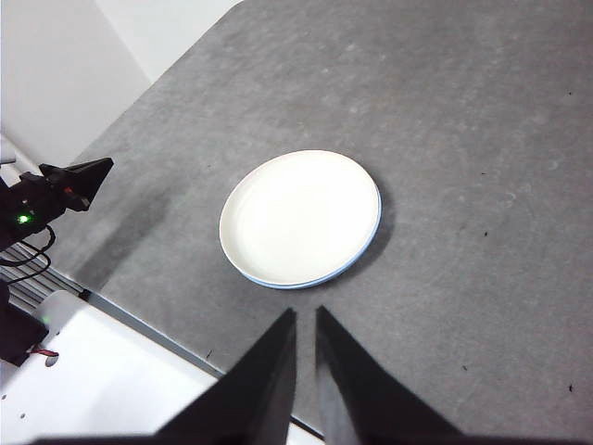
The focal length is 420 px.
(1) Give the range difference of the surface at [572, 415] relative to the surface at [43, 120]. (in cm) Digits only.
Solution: -100.0
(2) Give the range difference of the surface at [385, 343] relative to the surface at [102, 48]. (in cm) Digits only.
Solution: -100.0
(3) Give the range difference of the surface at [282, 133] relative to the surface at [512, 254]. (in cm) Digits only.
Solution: 24.6
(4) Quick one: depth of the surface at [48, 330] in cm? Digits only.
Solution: 57.1
